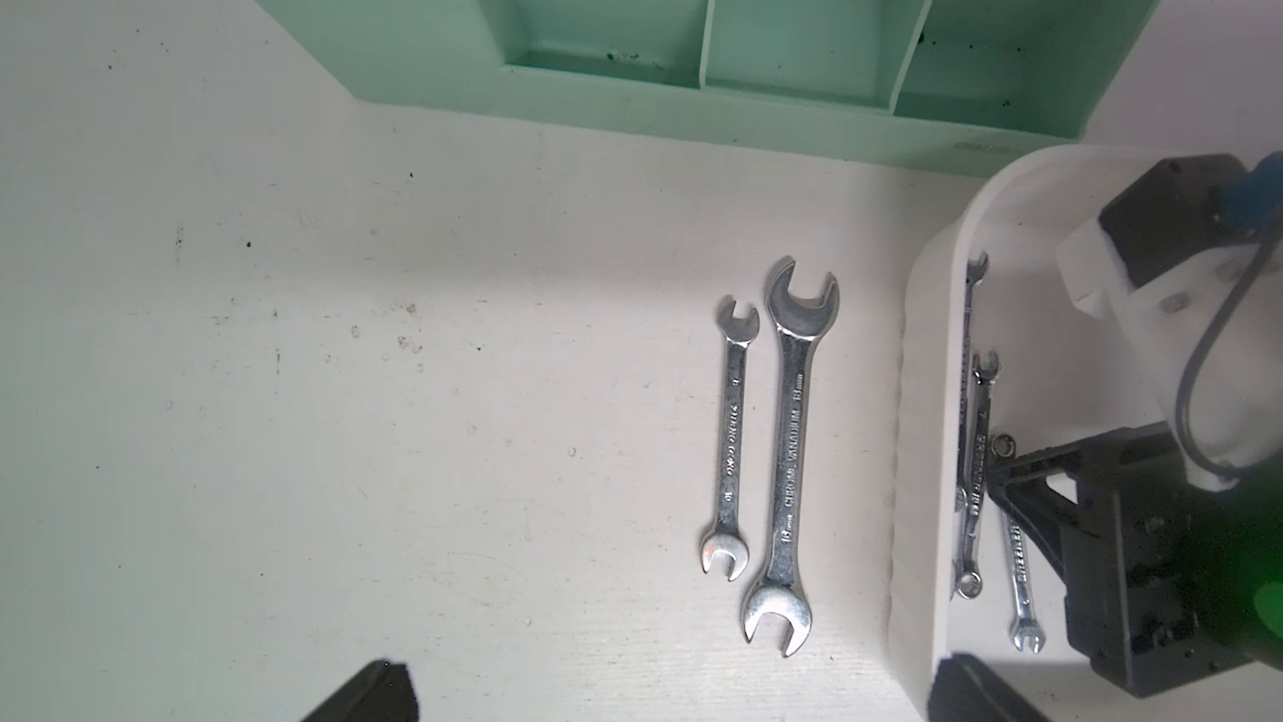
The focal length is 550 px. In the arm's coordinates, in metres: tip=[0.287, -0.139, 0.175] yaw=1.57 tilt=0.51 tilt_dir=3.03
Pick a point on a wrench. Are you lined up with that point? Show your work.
Wrench: pixel (737, 329)
Going straight down, the gripper lands at: (656, 499)
Error right in the picture ≈ 0.039 m
Error up in the picture ≈ 0.076 m
Picture right, in the arm's axes = (cos(yaw), sin(yaw)) = (cos(1.57), sin(1.57)) = (0.001, 1.000)
Picture up, in the arm's axes = (-sin(yaw), cos(yaw)) = (-1.000, 0.001)
Move = error right · picture right + error up · picture up = 0.039 · (0.001, 1.000) + 0.076 · (-1.000, 0.001) = (-0.076, 0.039) m
Target = tip + move = (0.287, -0.139) + (-0.076, 0.039) = (0.211, -0.100) m
Length of the move = √((-0.076)² + 0.039²) = 0.085 m
Lined up (within 0.02 m)? 0.085 ≥ 0.02, so no
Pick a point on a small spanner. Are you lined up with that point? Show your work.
Small spanner: pixel (966, 567)
Going straight down, the gripper lands at: (656, 499)
Error right in the picture ≈ 0.150 m
Error up in the picture ≈ -0.032 m
Picture right, in the arm's axes = (cos(yaw), sin(yaw)) = (cos(1.57), sin(1.57)) = (0.001, 1.000)
Picture up, in the arm's axes = (-sin(yaw), cos(yaw)) = (-1.000, 0.001)
Move = error right · picture right + error up · picture up = 0.150 · (0.001, 1.000) + (-0.032) · (-1.000, 0.001) = (0.032, 0.150) m
Target = tip + move = (0.287, -0.139) + (0.032, 0.150) = (0.319, 0.011) m
Length of the move = √(0.032² + 0.150²) = 0.153 m
Lined up (within 0.02 m)? 0.153 ≥ 0.02, so no
